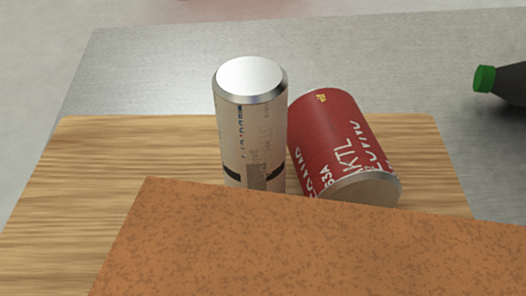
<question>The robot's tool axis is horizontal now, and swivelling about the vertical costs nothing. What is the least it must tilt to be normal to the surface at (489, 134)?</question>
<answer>~90°</answer>
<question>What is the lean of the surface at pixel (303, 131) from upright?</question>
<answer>~43°</answer>
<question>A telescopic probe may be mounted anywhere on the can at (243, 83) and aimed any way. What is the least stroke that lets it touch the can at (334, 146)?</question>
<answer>~8 mm</answer>
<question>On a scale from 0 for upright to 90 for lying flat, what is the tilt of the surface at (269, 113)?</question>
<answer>~0°</answer>
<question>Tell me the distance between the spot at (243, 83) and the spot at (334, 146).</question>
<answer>~91 mm</answer>
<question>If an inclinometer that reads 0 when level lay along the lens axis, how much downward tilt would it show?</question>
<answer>~46°</answer>
